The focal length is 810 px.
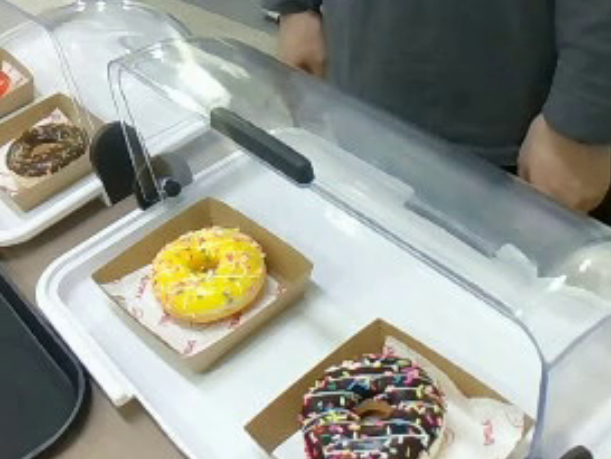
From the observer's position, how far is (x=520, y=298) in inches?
14.38

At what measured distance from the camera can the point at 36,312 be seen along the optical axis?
0.668 metres

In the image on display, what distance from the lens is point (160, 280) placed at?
637mm

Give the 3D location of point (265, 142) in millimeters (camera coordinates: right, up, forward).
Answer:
(-23, 50, 463)

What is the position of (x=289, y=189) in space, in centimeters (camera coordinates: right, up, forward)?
(-1.5, 3.7, 74.5)

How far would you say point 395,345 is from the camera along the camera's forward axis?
0.554 meters

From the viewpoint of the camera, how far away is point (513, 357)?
552 millimetres

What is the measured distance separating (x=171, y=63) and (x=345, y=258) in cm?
21.2

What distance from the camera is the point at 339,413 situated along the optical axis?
19.97 inches

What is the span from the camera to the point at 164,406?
0.569m

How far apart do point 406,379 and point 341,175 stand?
15.5 centimetres

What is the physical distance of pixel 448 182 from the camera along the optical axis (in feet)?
1.445

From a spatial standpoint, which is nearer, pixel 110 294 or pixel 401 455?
pixel 401 455

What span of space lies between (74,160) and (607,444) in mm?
577

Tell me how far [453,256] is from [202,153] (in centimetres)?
41.9

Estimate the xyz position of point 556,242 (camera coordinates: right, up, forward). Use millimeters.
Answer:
(128, -7, 398)

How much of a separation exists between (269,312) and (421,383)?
14.3 centimetres

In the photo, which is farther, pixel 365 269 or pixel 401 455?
pixel 365 269

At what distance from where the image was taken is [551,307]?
36.8cm

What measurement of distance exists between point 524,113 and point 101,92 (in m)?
0.387

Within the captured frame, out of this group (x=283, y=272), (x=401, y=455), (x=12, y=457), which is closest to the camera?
(x=401, y=455)

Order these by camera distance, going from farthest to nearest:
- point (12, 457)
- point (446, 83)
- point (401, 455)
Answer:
point (446, 83)
point (12, 457)
point (401, 455)

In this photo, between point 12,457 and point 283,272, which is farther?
point 283,272
